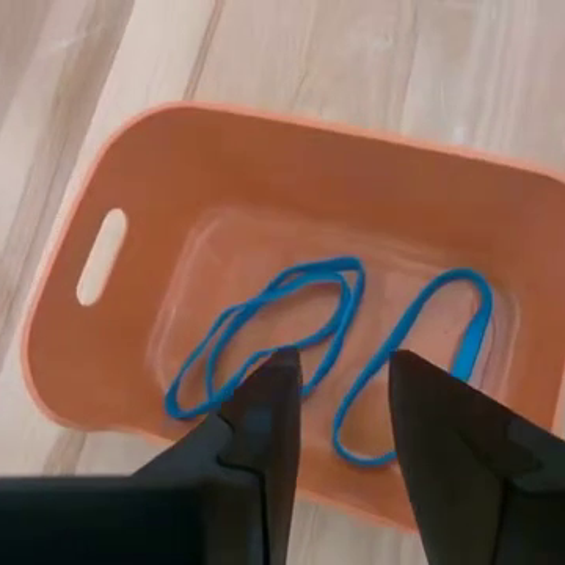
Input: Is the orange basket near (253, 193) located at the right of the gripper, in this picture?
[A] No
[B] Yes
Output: A
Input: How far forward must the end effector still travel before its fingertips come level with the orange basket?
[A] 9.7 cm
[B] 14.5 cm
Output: A
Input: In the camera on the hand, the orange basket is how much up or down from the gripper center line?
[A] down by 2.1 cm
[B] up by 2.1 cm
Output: B
